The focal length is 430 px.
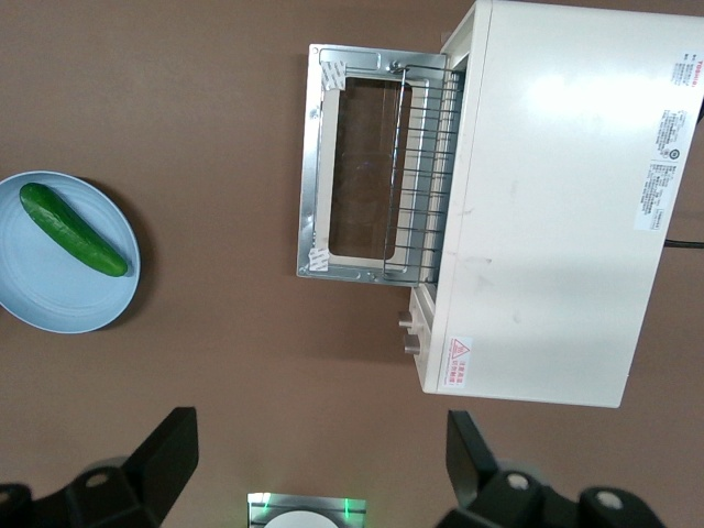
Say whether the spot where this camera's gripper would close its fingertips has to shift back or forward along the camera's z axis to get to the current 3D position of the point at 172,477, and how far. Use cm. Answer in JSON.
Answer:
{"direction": "back", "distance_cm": 3.7}

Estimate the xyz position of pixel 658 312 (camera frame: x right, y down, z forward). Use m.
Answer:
(0.443, 0.071, 0.617)

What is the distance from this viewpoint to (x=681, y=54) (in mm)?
339

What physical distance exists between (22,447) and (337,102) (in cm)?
72.6

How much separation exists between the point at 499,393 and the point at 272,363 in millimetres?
348

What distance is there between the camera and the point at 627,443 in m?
0.67

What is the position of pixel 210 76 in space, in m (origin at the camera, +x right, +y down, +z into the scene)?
(-0.187, -0.241, 0.539)

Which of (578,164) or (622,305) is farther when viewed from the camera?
(622,305)

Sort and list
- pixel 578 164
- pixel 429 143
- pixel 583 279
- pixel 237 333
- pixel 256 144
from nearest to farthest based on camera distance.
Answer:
pixel 578 164
pixel 583 279
pixel 429 143
pixel 256 144
pixel 237 333

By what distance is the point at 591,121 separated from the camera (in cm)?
35.5

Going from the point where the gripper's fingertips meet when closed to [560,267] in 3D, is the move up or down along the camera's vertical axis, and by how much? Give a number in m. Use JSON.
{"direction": "up", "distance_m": 0.050}

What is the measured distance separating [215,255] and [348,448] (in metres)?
0.37

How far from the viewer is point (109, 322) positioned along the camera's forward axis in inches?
23.12

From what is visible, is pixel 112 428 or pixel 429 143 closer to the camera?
pixel 429 143

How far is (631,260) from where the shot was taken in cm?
38.5

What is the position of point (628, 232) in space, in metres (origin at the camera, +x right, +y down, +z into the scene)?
(0.245, -0.029, 0.379)

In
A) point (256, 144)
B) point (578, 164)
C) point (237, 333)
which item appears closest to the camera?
point (578, 164)

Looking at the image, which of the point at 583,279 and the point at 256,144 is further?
the point at 256,144

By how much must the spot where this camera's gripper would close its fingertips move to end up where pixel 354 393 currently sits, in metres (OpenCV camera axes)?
(0.006, 0.145, 0.498)

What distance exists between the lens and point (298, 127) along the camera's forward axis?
0.56 meters

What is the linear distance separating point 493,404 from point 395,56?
0.52 metres

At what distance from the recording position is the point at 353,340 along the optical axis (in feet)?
2.07

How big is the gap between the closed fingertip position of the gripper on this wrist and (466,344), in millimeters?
279

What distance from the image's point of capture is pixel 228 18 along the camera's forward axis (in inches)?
20.58

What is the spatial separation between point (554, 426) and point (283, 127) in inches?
23.96

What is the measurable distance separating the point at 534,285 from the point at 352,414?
38.5 cm

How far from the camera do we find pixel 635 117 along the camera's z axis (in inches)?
13.90
